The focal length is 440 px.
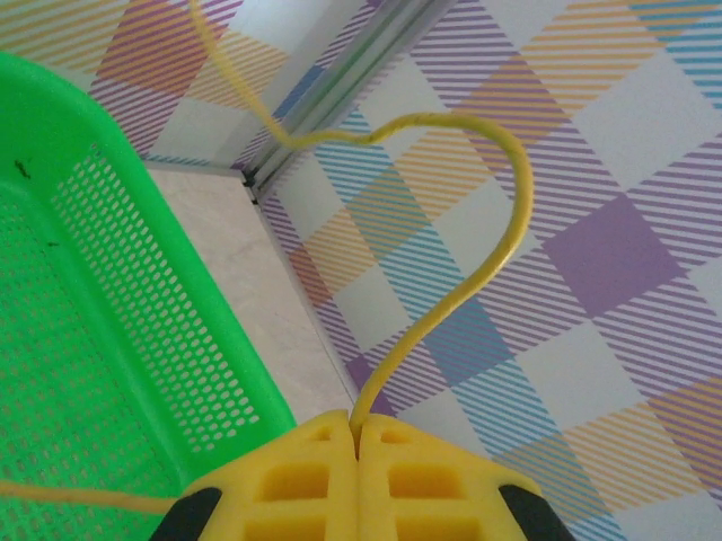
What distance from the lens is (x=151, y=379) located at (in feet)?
1.107

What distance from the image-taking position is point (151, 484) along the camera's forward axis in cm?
31.0

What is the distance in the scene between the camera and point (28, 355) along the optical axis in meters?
0.299

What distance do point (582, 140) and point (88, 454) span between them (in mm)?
484

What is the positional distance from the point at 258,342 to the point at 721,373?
42.2 cm

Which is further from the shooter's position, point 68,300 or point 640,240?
point 640,240

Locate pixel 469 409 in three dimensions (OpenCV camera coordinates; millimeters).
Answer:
(133, 159, 510)

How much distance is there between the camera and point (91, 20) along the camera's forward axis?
34.1cm

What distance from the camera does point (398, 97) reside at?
521mm

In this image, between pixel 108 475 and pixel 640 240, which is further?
pixel 640 240

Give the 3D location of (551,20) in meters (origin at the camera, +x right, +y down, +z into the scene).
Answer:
(0.190, -0.243, 0.424)

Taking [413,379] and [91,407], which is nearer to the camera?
[91,407]

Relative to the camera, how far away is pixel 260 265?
0.515 m

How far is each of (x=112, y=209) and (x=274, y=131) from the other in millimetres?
293

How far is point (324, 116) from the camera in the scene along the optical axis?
1.839 feet

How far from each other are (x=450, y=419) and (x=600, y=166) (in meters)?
0.320

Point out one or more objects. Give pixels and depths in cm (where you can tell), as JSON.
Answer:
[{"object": "plaid wall", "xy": [632, 259], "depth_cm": 40.7}, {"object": "yellow cable", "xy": [508, 250]}]

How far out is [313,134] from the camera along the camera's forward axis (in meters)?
0.568
